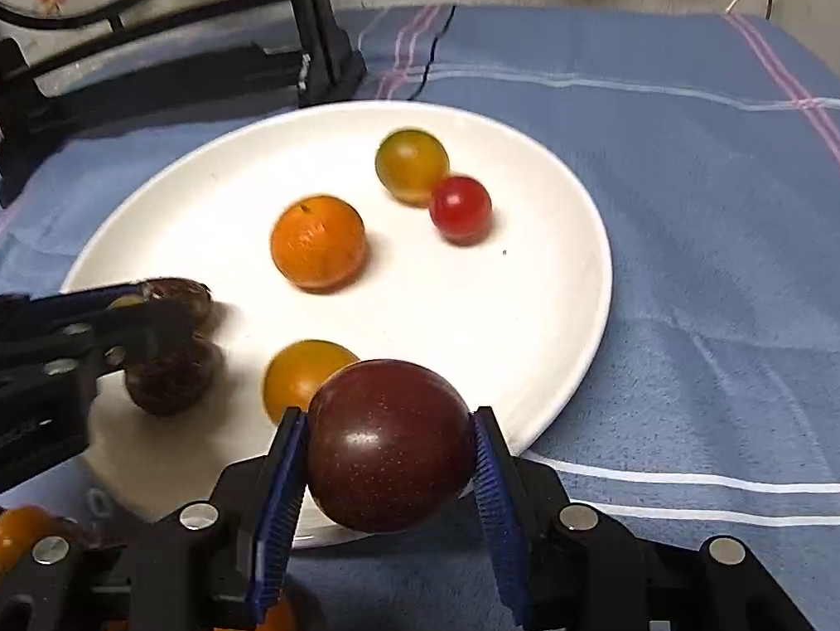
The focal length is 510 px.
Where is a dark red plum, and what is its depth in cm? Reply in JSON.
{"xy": [388, 445], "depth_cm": 9.6}
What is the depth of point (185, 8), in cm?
32.1
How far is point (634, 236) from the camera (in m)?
0.23
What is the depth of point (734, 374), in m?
0.17
